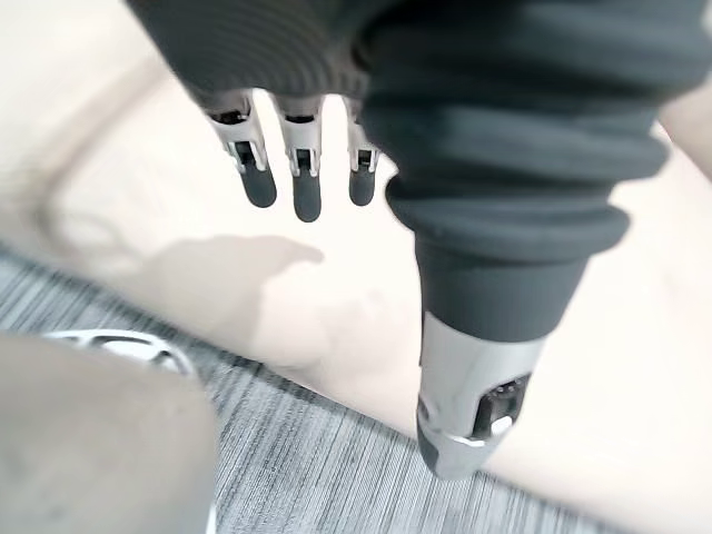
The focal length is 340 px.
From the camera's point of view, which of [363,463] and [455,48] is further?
[363,463]

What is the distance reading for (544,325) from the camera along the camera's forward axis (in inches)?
2.61

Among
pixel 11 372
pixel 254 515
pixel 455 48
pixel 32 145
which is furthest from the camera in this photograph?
pixel 254 515

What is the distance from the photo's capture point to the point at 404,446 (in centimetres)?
66.9

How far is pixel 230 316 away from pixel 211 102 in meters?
0.196

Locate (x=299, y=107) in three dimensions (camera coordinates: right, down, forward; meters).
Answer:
(-0.022, -0.058, 0.116)

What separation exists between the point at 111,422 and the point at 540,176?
11.1 centimetres

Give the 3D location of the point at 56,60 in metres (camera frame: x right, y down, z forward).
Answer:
(-0.196, -0.137, 0.211)

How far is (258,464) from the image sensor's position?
1.845 feet

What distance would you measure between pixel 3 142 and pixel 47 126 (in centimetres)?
2.5

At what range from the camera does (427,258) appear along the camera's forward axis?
66 millimetres

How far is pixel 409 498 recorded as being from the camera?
0.651m

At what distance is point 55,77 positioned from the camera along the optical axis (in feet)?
0.686

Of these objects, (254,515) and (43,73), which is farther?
(254,515)

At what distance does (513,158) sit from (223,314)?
0.257 metres

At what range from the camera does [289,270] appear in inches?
9.99

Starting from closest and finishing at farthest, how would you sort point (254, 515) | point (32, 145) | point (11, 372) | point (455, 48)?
point (455, 48) < point (11, 372) < point (32, 145) < point (254, 515)

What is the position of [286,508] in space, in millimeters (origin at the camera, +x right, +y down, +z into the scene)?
(-132, 392, 566)

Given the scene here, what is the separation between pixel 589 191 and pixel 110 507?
115mm

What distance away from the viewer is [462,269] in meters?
0.062

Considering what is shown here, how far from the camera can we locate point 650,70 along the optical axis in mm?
46

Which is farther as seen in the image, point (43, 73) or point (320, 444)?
point (320, 444)

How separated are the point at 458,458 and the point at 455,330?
0.045 meters
